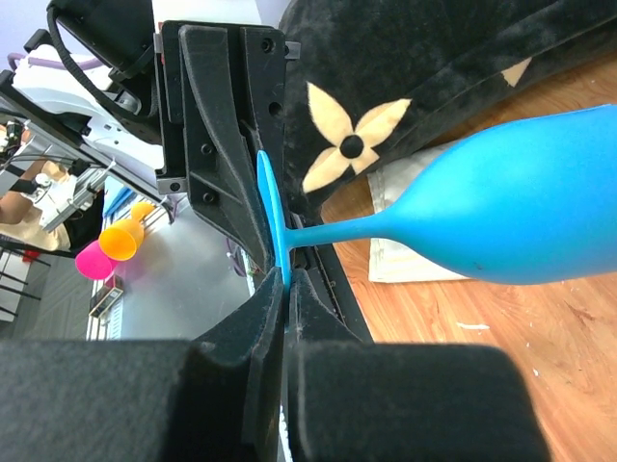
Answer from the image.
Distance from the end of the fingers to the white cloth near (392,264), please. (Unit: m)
0.347

